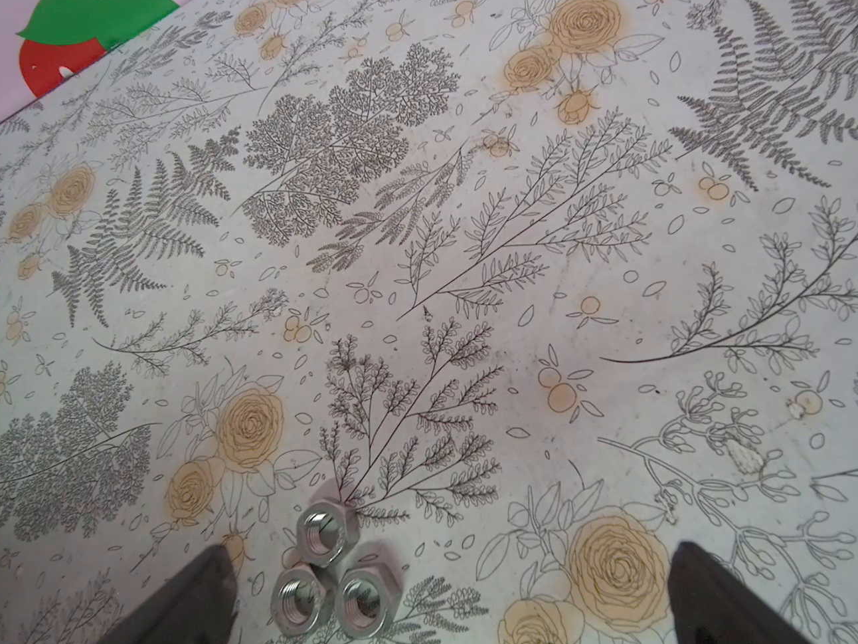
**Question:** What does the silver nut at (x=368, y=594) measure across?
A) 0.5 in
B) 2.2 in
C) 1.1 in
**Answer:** C

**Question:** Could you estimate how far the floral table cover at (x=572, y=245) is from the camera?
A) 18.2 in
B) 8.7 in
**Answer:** B

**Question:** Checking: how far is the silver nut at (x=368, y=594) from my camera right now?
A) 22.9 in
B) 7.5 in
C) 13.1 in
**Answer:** B

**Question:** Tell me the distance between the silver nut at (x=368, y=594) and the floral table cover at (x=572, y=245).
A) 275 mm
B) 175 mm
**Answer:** B

